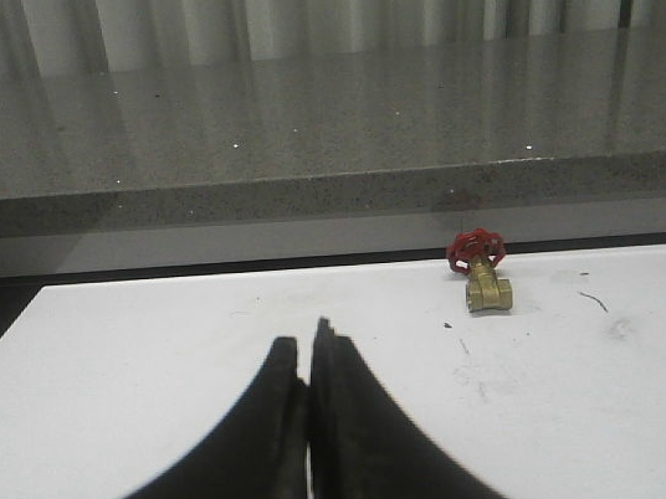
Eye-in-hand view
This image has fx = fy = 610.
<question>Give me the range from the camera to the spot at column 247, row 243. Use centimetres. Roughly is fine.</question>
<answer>~60 cm</answer>
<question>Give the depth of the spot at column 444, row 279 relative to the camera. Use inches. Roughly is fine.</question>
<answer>~22 in</answer>
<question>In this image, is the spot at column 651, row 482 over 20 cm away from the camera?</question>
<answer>yes</answer>
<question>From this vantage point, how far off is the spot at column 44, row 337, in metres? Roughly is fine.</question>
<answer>~0.53 m</answer>
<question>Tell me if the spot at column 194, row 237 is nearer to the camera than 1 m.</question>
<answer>yes</answer>
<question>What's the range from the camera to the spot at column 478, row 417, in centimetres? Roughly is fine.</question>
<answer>~40 cm</answer>
